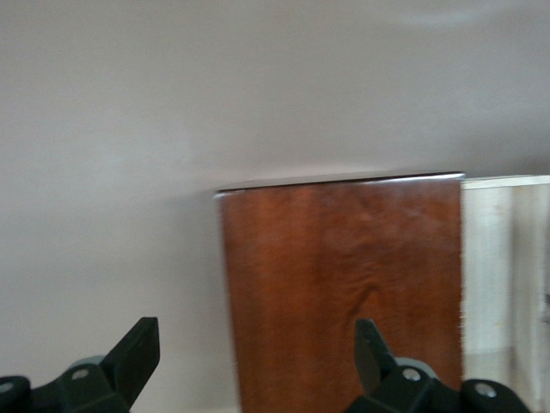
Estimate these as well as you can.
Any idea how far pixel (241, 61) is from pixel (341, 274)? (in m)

Somewhere around 0.379 meters.

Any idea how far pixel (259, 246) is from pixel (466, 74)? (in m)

Somewhere around 0.455 meters.

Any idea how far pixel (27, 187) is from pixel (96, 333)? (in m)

Somewhere around 0.283 meters.

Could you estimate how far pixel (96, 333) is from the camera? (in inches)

The camera is 23.5 inches from pixel (96, 333).

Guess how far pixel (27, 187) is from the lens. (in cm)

It's about 56.4 centimeters away.

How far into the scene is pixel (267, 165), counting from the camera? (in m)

I'd estimate 0.557 meters.

